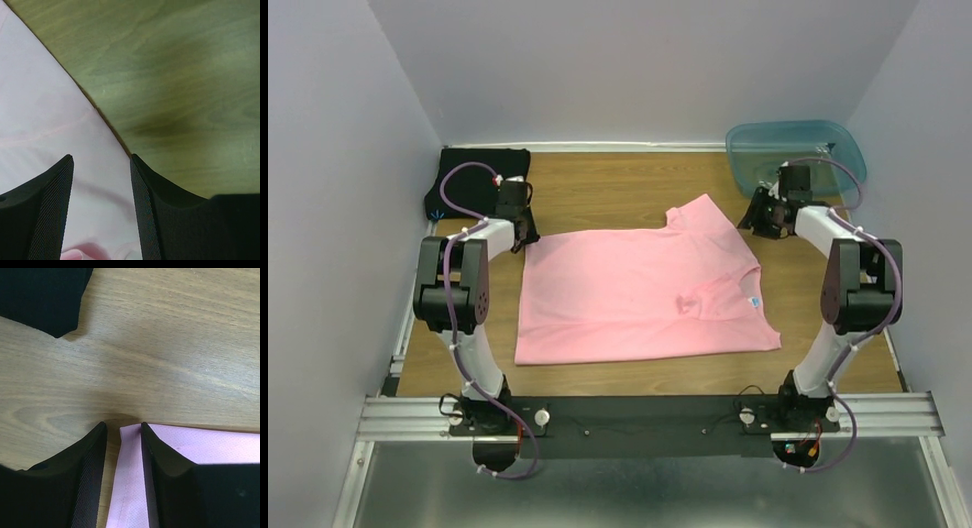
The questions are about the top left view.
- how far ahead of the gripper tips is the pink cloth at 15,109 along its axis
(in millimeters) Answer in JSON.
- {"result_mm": 77}
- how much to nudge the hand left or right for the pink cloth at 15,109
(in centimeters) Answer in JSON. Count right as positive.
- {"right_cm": -9}
